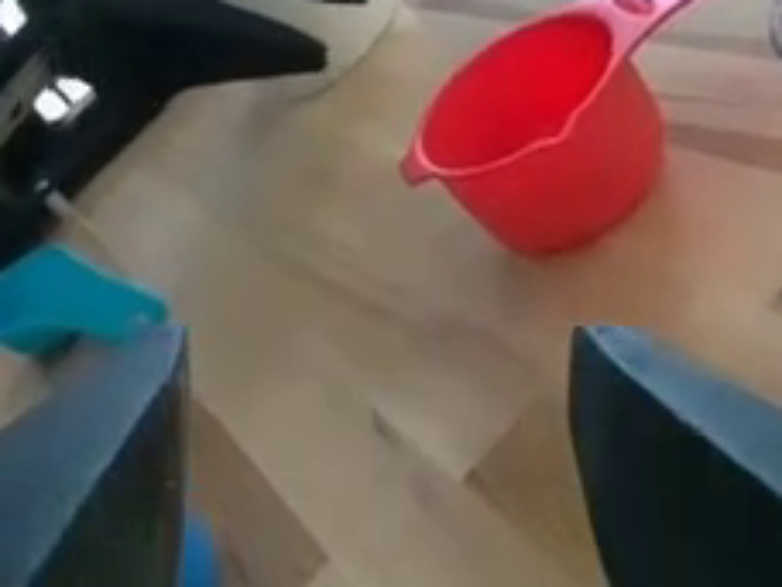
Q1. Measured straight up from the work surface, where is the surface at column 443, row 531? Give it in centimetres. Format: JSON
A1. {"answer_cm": 0.0}

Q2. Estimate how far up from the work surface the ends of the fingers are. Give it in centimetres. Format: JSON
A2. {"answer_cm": 16.8}

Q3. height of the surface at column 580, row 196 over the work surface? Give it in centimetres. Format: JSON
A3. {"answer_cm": 2.1}

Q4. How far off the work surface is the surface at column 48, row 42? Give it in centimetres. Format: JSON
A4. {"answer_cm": 16.1}

